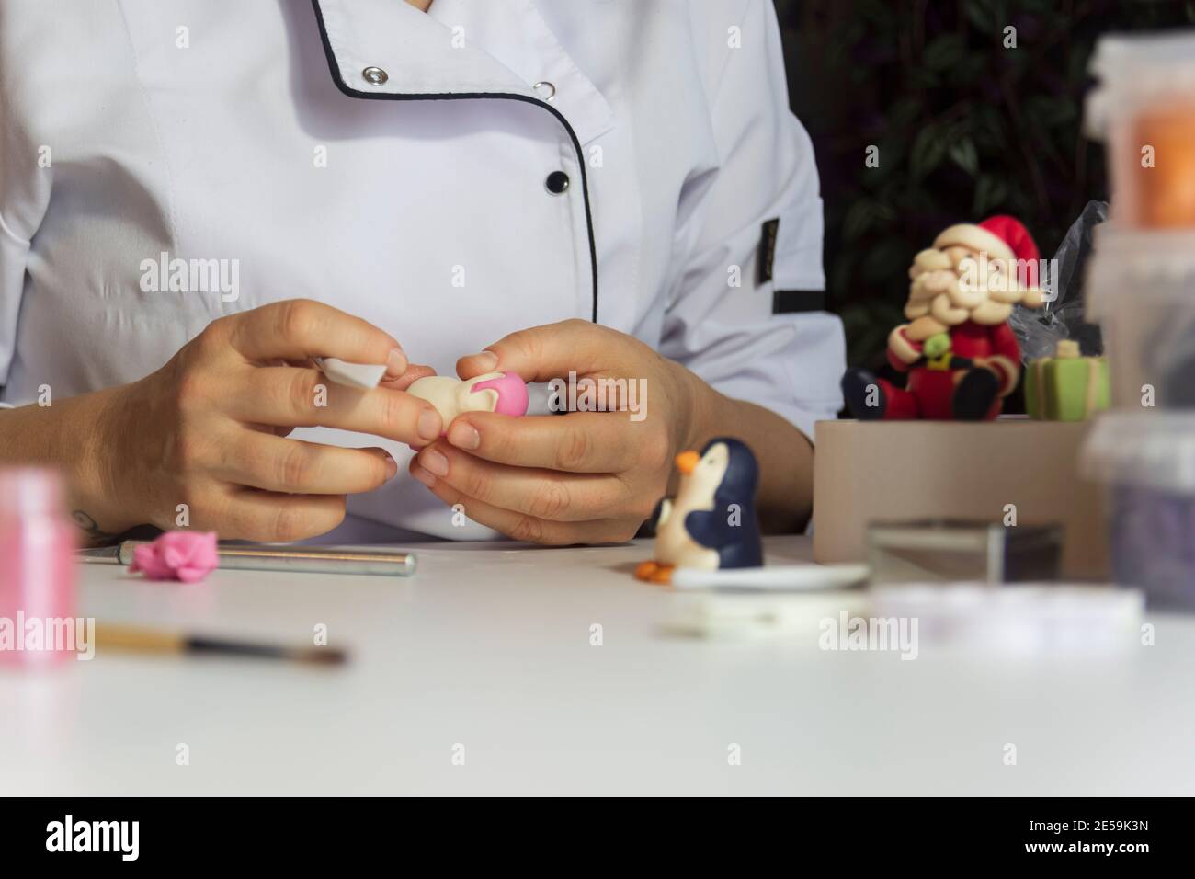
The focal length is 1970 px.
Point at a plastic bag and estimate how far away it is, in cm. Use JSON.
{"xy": [1063, 295], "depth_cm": 90.1}
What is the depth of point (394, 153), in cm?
92.4
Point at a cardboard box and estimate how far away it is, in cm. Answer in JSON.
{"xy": [955, 482], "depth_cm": 74.8}
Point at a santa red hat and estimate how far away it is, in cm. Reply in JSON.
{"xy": [992, 238], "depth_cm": 77.5}
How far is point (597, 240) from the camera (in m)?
0.97
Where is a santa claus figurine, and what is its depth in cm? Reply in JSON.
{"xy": [955, 326], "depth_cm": 78.7}
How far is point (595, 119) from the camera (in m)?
0.94
